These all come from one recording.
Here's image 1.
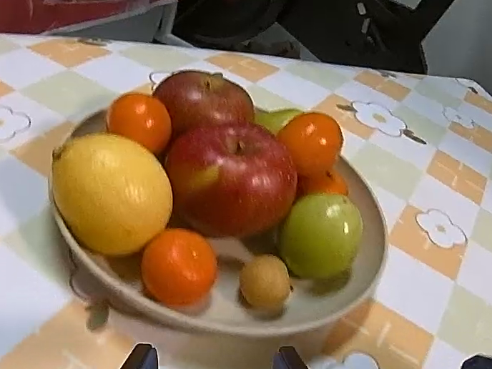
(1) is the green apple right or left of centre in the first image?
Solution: right
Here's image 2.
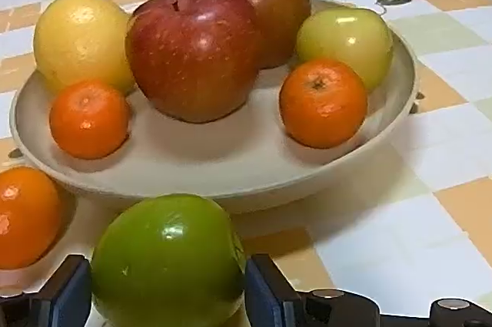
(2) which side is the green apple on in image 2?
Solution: left
